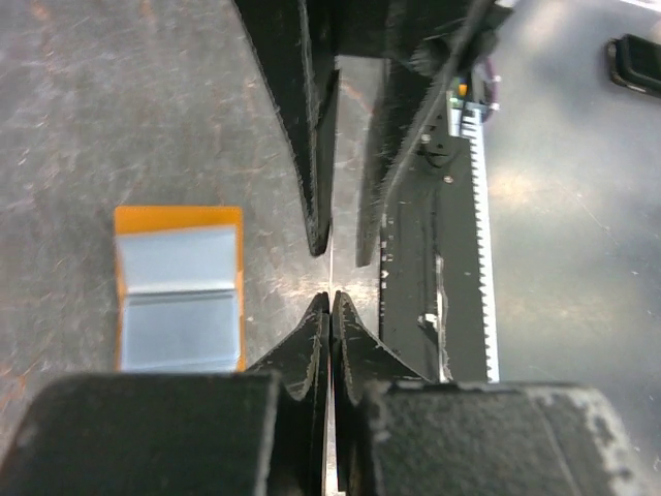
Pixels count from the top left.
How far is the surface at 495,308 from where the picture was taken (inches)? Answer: 17.2
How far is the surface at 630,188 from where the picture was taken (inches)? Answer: 21.3
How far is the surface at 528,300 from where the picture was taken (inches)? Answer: 17.7
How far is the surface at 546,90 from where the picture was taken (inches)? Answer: 21.9
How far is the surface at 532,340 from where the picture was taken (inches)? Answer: 17.2
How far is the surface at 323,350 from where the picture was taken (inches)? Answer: 3.7
